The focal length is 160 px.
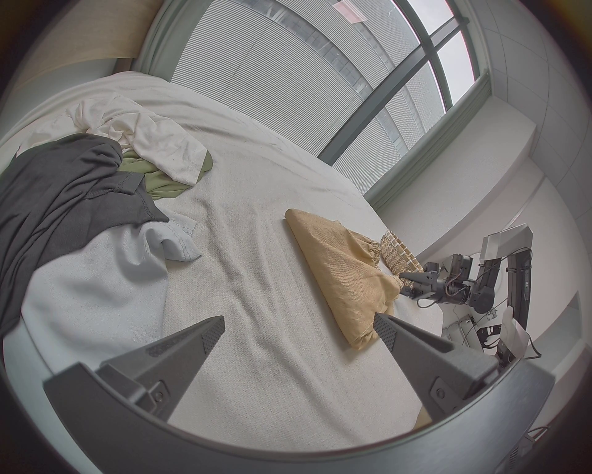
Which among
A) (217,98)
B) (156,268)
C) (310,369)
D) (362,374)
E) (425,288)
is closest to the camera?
(156,268)

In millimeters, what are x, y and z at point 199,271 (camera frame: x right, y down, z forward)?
(-105, 37, 157)

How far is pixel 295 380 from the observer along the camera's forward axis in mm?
135

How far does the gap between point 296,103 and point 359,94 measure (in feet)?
1.85

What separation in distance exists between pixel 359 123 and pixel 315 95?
17.11 inches

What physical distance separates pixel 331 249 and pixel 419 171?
6.875 feet

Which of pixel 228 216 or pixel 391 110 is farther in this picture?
pixel 391 110

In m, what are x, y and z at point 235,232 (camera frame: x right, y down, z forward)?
(-0.086, -0.008, 0.221)

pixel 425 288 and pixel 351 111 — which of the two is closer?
pixel 425 288

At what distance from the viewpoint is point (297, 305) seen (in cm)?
20.7

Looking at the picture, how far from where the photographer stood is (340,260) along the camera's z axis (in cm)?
25.0

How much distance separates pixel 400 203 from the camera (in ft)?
5.82

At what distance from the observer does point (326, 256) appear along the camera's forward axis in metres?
0.25

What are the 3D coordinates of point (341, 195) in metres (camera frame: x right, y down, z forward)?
(0.228, -0.205, 0.755)

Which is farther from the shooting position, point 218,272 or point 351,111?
point 351,111

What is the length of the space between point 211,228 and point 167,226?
0.07 meters

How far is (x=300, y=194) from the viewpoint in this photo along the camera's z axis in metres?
0.44

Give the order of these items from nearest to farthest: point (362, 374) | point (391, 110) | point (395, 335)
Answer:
point (395, 335), point (362, 374), point (391, 110)

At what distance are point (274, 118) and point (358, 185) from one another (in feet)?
3.65

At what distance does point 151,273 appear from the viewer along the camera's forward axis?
11.1 cm

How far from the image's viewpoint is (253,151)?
17.26 inches

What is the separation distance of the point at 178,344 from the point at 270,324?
12.8 centimetres

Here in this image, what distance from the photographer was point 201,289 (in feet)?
0.48
